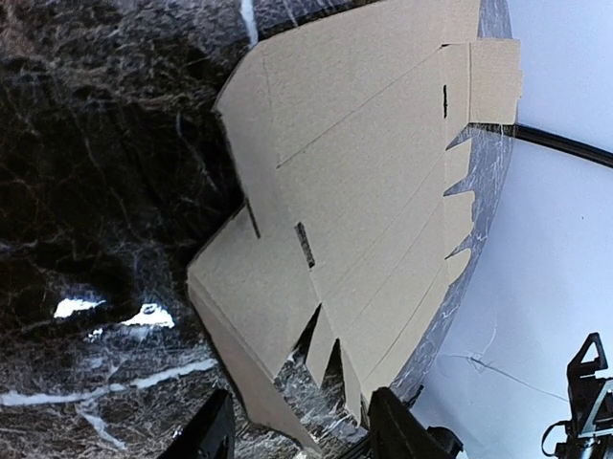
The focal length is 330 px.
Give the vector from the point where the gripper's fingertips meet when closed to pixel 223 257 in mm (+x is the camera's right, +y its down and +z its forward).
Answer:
(-29, -45, 23)

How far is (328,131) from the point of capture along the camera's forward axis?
0.14m

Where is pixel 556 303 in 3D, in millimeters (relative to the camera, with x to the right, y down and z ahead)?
(617, 174, 606)

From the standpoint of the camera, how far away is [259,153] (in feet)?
0.37

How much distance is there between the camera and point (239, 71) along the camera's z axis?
96 millimetres

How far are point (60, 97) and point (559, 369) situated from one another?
0.92 meters

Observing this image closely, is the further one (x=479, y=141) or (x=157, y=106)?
(x=479, y=141)

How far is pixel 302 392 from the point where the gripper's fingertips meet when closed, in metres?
0.13

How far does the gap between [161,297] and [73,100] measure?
6.9 centimetres

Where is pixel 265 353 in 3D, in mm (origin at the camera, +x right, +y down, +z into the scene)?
(-16, 59, 151)

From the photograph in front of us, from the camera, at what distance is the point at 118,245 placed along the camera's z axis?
0.286ft

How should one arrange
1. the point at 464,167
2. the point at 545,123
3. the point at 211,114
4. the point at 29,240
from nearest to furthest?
the point at 29,240, the point at 211,114, the point at 464,167, the point at 545,123

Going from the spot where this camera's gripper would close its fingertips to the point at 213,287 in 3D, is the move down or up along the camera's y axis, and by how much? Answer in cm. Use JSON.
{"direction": "up", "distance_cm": 3.4}

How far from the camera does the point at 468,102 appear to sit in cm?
26.8

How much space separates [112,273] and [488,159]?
50.6cm

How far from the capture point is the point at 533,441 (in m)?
0.55

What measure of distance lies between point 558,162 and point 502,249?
0.29 metres

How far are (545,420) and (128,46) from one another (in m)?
0.95

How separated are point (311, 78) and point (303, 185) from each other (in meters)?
0.04

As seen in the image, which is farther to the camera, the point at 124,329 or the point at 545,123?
the point at 545,123

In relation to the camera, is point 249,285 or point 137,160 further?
point 249,285

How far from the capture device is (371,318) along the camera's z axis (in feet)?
0.82

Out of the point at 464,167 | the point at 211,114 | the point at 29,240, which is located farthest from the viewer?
the point at 464,167

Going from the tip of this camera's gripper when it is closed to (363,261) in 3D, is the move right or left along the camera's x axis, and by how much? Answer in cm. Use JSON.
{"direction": "right", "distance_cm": 3.9}

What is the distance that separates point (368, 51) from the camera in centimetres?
13.9

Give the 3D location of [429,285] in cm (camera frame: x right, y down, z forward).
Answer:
(15.1, 6.2, 35.4)

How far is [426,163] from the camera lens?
234 mm
